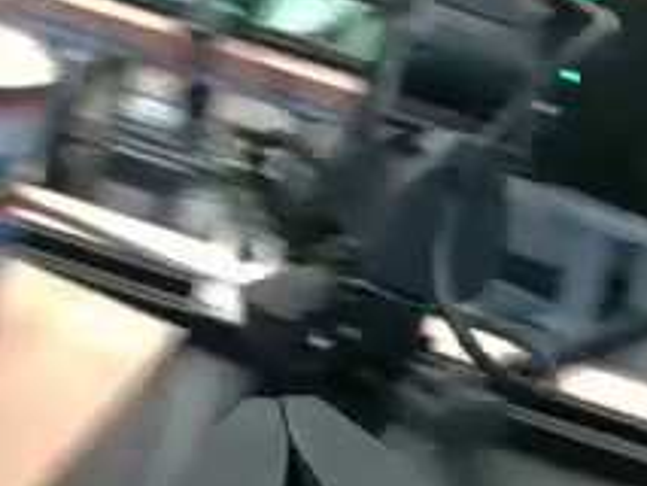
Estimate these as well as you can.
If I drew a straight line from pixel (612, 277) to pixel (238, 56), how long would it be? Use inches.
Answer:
About 32.6 in.
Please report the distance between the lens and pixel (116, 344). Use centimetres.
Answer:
About 44.5 cm.
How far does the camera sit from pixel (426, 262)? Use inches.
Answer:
About 21.5 in.
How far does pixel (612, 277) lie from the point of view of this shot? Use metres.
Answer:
About 1.959 m.
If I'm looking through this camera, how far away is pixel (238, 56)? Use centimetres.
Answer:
About 177.7 cm.
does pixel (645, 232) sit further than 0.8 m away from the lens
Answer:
Yep.
